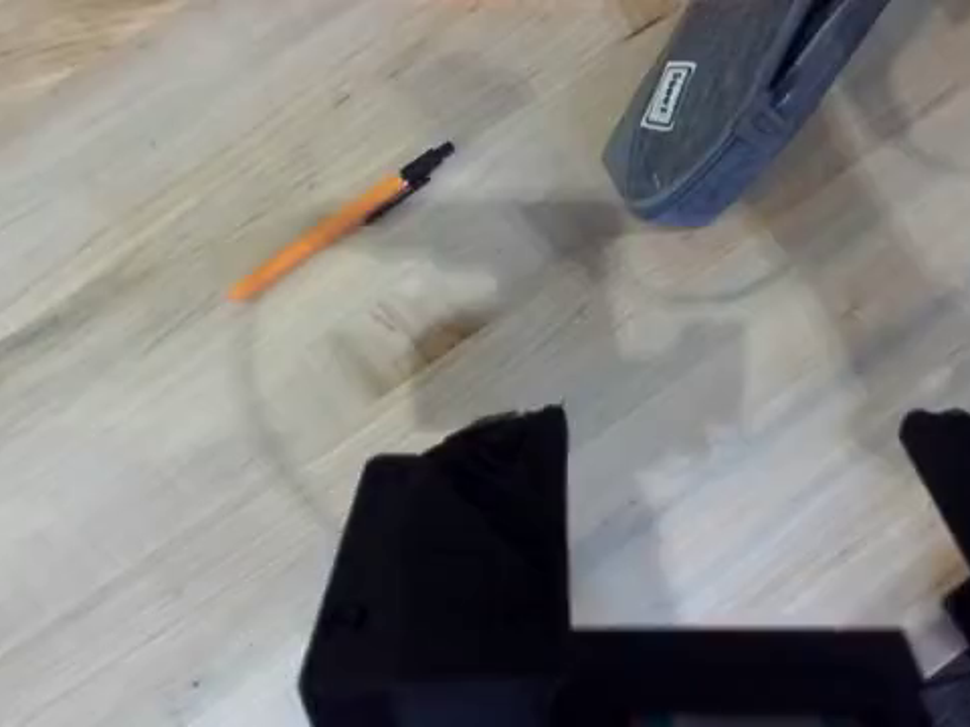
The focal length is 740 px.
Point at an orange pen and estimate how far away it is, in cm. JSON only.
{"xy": [366, 209], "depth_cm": 40.7}
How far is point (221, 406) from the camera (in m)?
0.41
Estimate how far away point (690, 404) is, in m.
0.45
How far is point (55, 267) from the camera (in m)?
0.39
